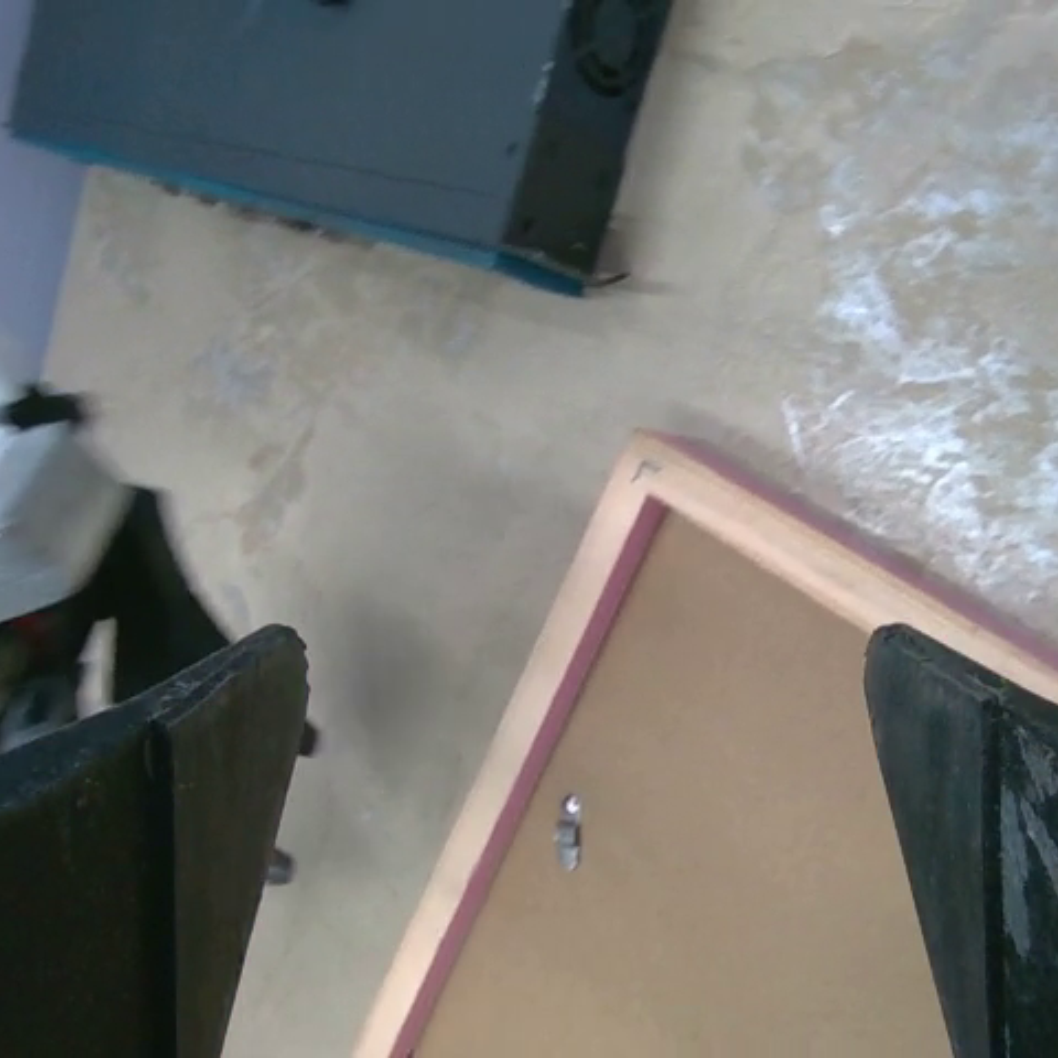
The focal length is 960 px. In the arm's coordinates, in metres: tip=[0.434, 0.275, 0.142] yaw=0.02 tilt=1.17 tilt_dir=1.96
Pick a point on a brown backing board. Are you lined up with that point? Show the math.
Brown backing board: pixel (677, 479)
Where the gripper would land, going straight down: (906, 655)
Offset right in the picture ≈ -0.058 m
Offset up in the picture ≈ 0.050 m
Picture right, in the arm's axes = (cos(yaw), sin(yaw)) = (cos(0.02), sin(0.02)) = (1.000, 0.020)
Picture up, in the arm's axes = (-sin(yaw), cos(yaw)) = (-0.020, 1.000)
Move = offset right × picture right + offset up × picture up = -0.058 × (1.000, 0.020) + 0.050 × (-0.020, 1.000) = (-0.059, 0.049) m
Goal = tip + move = (0.434, 0.275) + (-0.059, 0.049) = (0.375, 0.324) m
Length of the move = √((-0.059)² + 0.049²) = 0.077 m
Lined up (within 0.02 m)? 0.077 ≥ 0.02, so no
